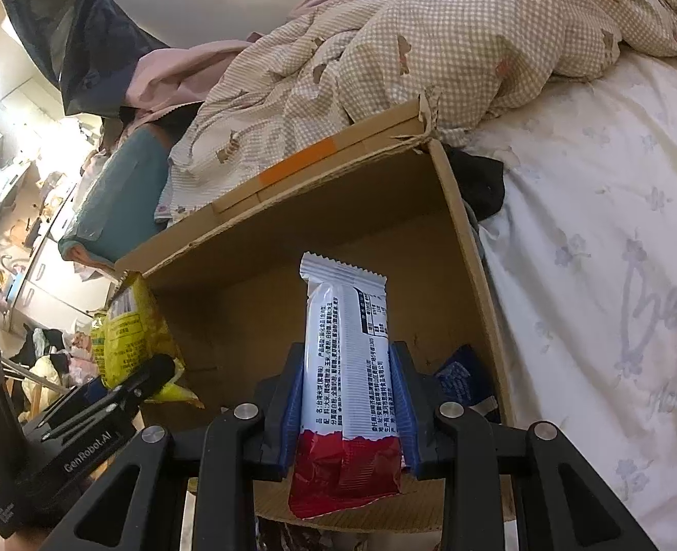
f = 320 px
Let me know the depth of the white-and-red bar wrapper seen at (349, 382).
9.7 cm
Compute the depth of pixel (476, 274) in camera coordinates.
11.6 cm
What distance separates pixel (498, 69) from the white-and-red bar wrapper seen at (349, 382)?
31.9 cm
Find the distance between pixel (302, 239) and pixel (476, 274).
13.6 cm
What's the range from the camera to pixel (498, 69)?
23.7 cm
